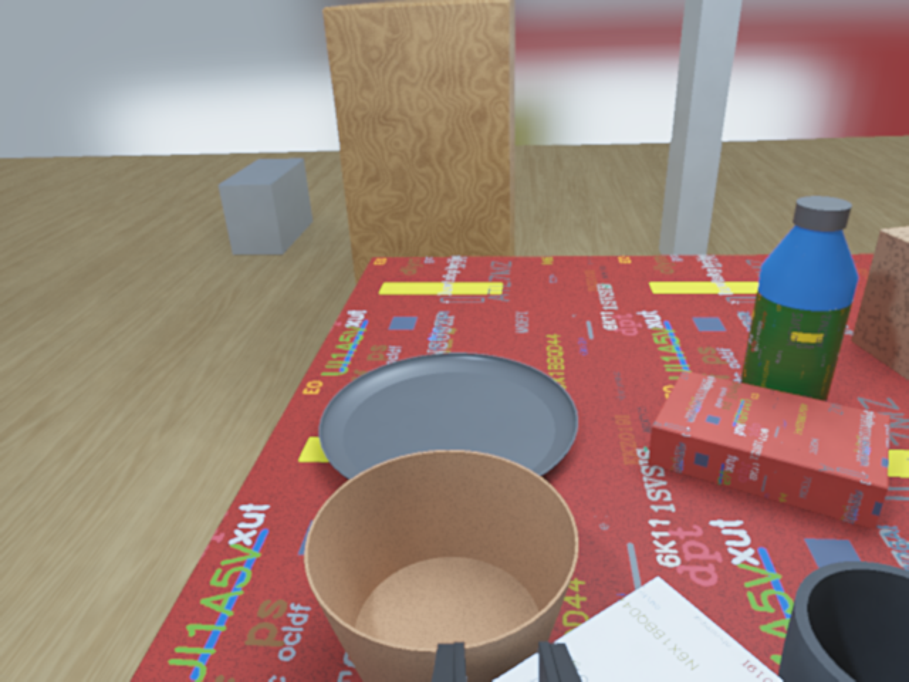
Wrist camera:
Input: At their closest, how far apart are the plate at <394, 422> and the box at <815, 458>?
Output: 0.046m.
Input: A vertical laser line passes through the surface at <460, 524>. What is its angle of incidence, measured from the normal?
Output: 78°.
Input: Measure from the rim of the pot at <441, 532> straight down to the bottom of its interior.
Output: 0.059m.
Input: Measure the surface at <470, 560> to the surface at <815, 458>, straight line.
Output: 0.201m.
